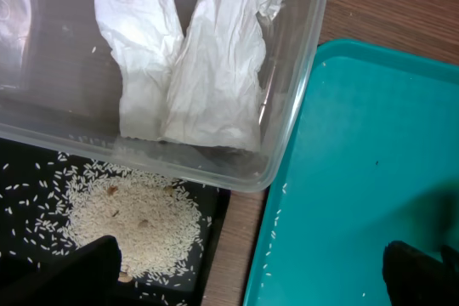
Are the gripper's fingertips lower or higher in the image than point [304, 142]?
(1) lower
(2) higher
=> 1
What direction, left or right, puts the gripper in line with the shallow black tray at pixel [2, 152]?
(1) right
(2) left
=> 2
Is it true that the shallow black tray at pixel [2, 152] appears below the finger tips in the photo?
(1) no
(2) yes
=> 1
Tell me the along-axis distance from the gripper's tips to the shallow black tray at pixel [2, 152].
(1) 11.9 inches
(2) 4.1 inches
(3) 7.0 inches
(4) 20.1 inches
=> 3
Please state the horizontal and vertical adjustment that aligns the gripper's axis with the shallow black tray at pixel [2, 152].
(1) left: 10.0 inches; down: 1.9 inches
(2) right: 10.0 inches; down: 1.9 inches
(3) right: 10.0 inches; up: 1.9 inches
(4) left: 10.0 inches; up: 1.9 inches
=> 1
